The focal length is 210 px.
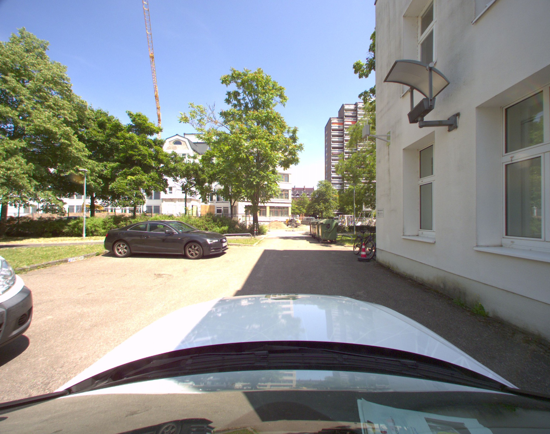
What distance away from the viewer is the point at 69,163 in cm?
1387

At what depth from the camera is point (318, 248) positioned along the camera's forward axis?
1015cm

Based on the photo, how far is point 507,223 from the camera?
343 cm

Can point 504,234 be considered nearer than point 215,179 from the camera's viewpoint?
Yes

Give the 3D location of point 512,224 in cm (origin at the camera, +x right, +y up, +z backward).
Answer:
(390, -14, -343)

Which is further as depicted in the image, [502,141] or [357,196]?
[357,196]

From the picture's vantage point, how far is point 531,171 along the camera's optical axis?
9.70ft

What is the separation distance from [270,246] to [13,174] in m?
12.0

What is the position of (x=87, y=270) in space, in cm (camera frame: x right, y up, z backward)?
(-549, -154, -590)

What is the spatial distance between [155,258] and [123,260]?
939mm

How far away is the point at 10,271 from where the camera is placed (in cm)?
239

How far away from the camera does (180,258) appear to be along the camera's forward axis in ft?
24.6

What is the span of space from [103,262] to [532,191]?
1035 centimetres

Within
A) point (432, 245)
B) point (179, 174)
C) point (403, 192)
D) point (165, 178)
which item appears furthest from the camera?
point (165, 178)

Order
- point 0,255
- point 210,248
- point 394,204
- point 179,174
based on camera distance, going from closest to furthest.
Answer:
point 0,255, point 394,204, point 210,248, point 179,174

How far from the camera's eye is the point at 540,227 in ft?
9.21

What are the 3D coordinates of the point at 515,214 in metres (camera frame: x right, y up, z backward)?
(3.94, 0.02, -3.43)

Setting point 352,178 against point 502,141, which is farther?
point 352,178

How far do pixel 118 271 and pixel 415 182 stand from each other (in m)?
8.42

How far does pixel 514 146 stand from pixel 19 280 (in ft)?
24.3

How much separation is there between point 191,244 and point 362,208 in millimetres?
44581

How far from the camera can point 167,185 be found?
17.8 m

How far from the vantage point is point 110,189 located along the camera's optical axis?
17.1 meters
